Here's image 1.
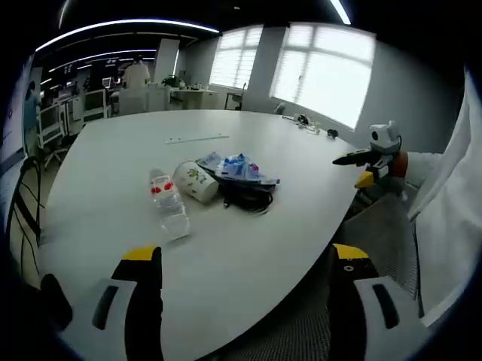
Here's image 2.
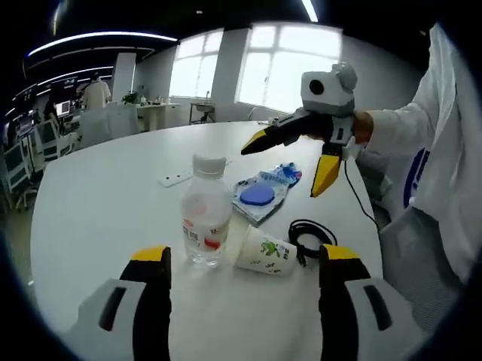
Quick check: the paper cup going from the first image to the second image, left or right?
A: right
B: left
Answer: A
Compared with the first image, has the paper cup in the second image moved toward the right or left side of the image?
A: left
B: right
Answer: B
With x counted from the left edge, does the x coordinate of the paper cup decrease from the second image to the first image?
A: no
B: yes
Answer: B
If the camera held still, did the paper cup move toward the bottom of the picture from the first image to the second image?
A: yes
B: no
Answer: A
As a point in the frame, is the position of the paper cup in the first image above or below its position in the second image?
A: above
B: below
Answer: A
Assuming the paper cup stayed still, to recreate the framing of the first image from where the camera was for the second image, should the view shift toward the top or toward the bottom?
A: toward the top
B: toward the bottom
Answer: B
